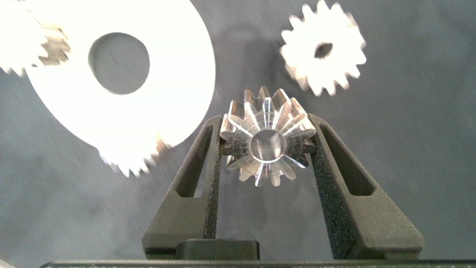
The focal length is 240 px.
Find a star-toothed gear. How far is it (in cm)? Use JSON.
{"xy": [266, 131], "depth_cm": 10.8}
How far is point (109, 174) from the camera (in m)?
0.21
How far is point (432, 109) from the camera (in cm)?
18.5
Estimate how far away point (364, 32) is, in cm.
16.8
